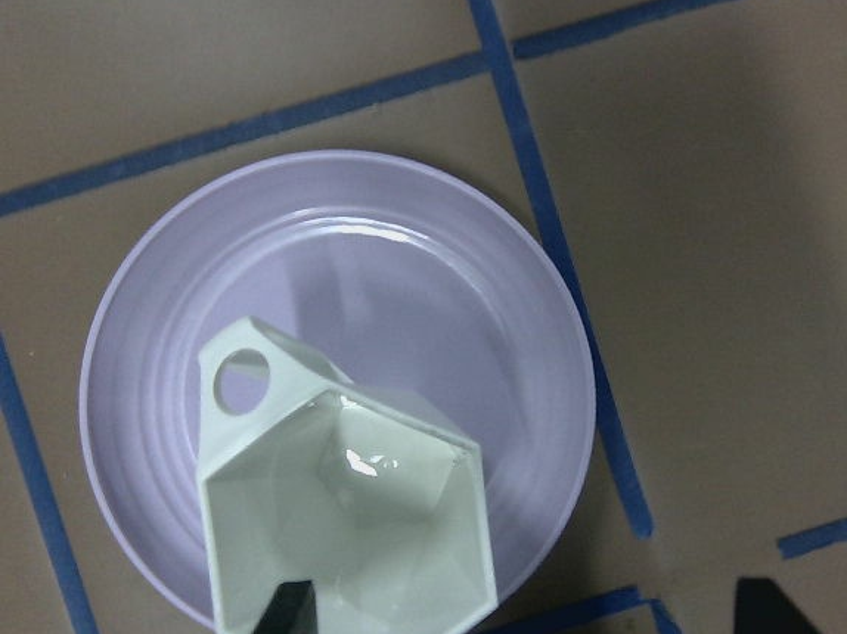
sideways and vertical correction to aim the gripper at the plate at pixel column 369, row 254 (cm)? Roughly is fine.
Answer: I'd say 6 cm left and 8 cm up.
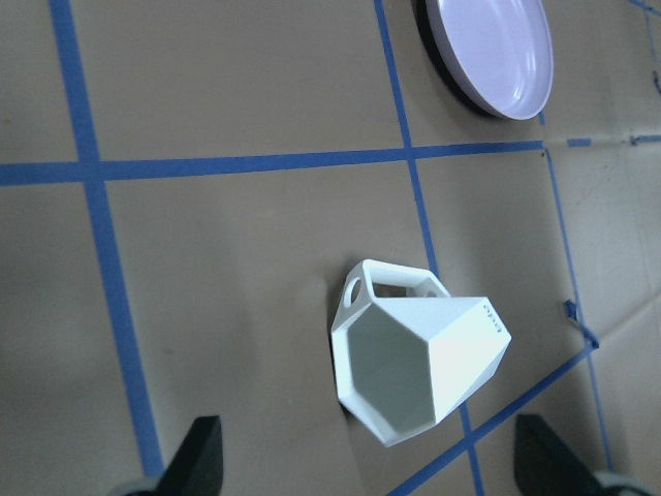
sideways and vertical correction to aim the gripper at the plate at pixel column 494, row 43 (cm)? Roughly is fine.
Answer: I'd say 15 cm right and 23 cm up.
